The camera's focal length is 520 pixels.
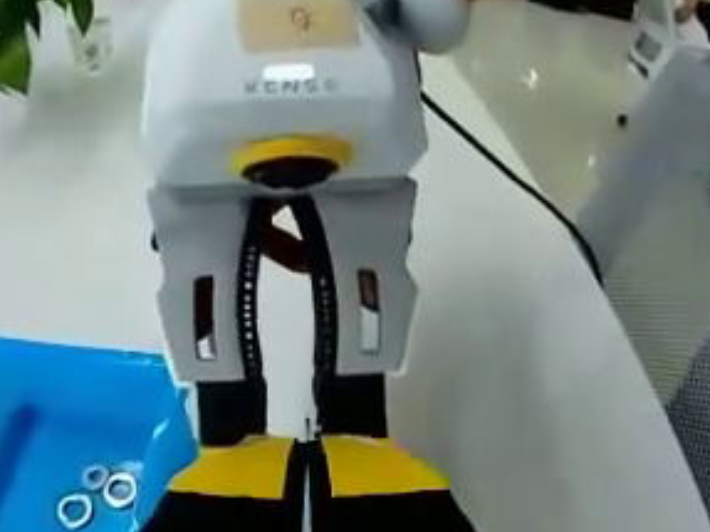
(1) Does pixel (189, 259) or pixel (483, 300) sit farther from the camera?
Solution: pixel (483, 300)
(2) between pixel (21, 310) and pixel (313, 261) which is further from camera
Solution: pixel (21, 310)
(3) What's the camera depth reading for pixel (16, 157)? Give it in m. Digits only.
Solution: 0.48
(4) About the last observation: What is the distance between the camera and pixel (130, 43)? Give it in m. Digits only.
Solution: 0.82
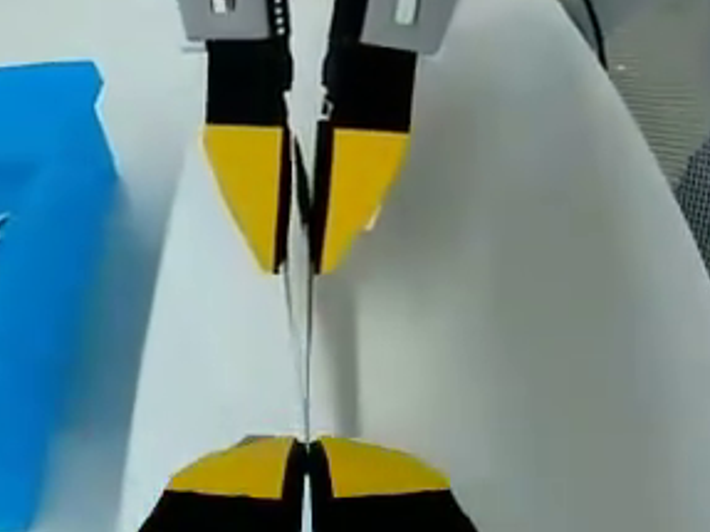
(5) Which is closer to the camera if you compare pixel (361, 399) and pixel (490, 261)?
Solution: pixel (361, 399)
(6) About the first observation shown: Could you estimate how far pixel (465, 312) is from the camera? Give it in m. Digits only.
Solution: 0.32
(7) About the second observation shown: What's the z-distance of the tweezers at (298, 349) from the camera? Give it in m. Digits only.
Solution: 0.17
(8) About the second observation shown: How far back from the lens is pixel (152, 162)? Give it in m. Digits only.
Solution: 0.21
